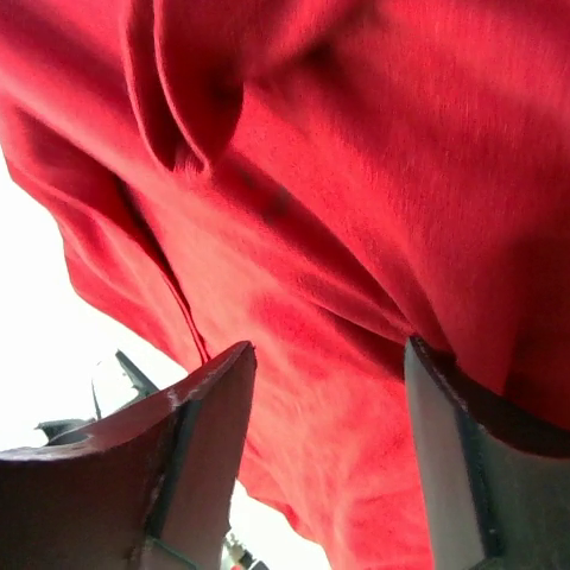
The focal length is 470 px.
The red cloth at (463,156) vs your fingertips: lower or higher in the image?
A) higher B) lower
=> A) higher
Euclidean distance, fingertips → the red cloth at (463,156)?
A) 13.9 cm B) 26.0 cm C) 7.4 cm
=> C) 7.4 cm
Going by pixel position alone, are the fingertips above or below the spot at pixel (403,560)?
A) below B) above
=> B) above
